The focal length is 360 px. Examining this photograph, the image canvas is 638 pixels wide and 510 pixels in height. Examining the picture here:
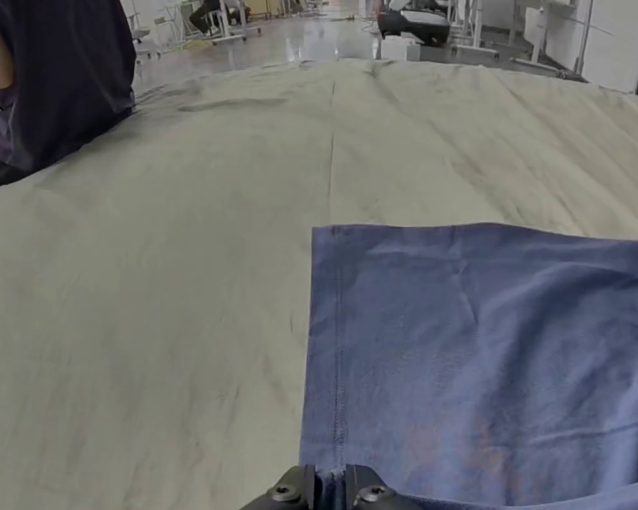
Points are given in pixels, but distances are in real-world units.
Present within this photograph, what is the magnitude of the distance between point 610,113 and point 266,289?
70.4 centimetres

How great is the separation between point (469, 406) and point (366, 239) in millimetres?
132

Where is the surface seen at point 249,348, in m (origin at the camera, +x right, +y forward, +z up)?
(-0.039, 0.198, -0.052)

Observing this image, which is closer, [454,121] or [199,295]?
[199,295]

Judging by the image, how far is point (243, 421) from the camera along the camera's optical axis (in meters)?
0.165

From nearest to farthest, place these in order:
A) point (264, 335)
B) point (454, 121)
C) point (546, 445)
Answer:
point (546, 445) → point (264, 335) → point (454, 121)

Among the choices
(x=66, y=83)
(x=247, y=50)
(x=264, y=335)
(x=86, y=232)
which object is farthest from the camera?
(x=247, y=50)

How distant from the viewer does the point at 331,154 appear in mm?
367

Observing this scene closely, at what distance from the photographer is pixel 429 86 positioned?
1.799 feet

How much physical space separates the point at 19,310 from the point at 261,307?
0.226 meters

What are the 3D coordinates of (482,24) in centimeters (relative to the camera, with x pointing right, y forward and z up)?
(209.3, 394.8, 313.7)

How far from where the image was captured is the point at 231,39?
14.688 ft

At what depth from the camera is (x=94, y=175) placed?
0.423 meters

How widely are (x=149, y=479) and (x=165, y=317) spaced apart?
106 millimetres

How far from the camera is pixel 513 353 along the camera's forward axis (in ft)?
0.561

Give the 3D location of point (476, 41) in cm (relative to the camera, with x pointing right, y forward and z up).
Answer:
(152.2, 306.7, 218.7)

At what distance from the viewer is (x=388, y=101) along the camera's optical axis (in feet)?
1.598

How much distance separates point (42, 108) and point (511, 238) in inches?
26.95

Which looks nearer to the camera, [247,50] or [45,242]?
[45,242]

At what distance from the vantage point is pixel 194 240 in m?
0.280

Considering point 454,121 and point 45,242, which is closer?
point 45,242

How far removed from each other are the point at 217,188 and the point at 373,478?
0.304 m

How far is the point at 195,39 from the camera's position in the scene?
187.72 inches
